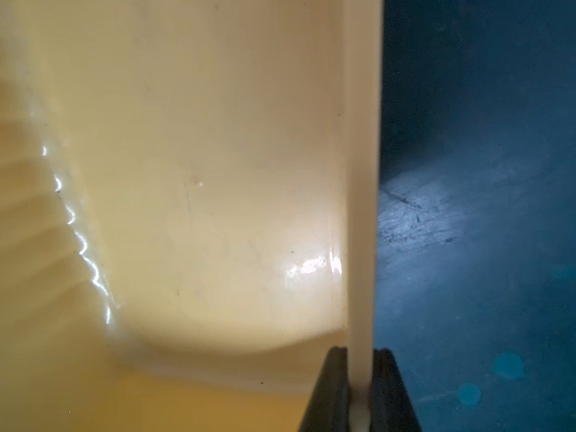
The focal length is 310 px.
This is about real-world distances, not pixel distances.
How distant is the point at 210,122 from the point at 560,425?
0.837 ft

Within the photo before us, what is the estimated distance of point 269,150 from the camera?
13.8 cm

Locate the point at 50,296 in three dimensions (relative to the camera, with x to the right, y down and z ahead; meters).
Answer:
(-0.113, 0.036, 0.180)

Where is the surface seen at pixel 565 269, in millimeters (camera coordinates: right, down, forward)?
(138, 25, 137)

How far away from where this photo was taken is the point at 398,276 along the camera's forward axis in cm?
15.9

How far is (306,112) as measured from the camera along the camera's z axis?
0.422ft

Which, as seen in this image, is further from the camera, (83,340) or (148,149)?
(83,340)

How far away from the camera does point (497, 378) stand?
0.560ft

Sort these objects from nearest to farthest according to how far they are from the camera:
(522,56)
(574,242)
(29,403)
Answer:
(522,56)
(574,242)
(29,403)

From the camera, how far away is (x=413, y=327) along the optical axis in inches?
6.67

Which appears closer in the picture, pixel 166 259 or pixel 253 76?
pixel 253 76

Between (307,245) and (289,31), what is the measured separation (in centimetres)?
8.5

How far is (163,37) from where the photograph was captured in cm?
13.5

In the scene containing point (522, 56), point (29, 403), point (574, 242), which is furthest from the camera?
point (29, 403)

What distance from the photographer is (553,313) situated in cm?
14.7

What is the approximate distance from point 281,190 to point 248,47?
56 millimetres

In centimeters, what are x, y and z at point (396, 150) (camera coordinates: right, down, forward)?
(4.9, -2.8, 13.4)

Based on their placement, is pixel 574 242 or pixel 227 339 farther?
pixel 227 339

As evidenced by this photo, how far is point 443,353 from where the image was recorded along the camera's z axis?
0.564 feet

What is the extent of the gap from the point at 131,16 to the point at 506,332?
8.94 inches

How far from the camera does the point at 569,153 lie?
0.117 m

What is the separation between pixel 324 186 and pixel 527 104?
9.2cm

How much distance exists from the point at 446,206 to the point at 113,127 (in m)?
0.157
